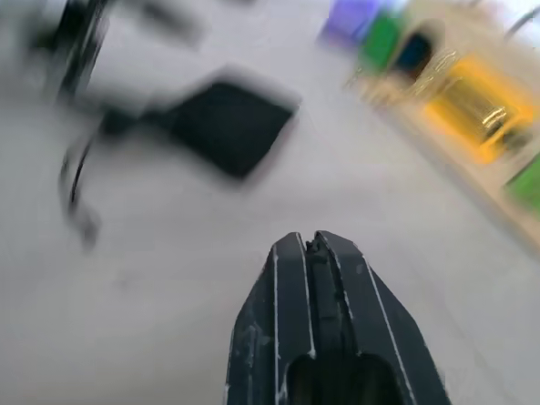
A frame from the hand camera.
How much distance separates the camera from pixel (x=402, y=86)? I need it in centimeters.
47.4
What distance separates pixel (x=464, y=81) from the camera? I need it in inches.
16.3
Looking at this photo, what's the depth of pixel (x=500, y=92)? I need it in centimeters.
39.0
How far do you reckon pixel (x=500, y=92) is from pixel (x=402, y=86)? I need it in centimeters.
11.8
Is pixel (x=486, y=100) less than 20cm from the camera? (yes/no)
No.
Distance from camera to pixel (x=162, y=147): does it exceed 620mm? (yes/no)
No.
